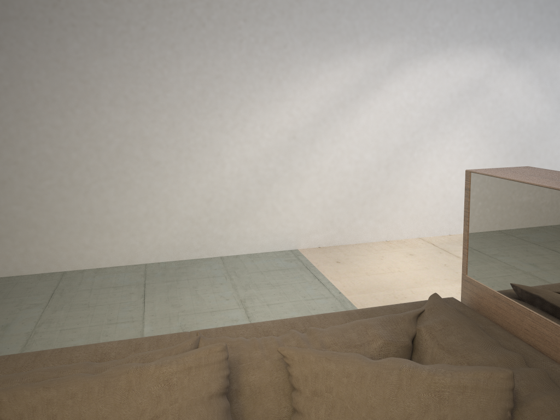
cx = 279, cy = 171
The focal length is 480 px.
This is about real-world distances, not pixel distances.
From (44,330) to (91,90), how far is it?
1.70 meters

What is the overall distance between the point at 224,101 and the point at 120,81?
784 mm

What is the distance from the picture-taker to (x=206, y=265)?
371cm

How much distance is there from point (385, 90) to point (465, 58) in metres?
0.81

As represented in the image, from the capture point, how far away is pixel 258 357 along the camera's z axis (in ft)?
3.60

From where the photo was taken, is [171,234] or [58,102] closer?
[58,102]

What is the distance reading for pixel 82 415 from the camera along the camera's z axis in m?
0.89

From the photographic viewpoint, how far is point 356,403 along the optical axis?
3.04 ft

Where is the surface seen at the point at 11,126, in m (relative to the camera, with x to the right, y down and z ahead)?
(-1.90, -0.32, 3.42)

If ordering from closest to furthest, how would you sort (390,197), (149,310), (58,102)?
1. (149,310)
2. (58,102)
3. (390,197)

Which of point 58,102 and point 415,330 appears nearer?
point 415,330

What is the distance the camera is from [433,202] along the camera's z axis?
4356 mm

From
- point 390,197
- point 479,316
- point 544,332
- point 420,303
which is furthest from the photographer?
point 390,197

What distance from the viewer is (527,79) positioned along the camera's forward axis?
4439mm

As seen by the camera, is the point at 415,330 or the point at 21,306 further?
the point at 21,306

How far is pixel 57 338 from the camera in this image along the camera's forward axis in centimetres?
258

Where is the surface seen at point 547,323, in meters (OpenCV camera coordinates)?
(0.65, 0.37, 1.17)

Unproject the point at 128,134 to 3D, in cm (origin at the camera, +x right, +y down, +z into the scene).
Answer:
(-114, -28, 363)

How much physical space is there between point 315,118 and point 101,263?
6.67 feet

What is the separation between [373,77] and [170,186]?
6.19 feet

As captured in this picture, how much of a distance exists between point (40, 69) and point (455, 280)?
3.25 meters

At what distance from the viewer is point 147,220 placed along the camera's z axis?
374 cm

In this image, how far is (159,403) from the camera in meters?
0.91
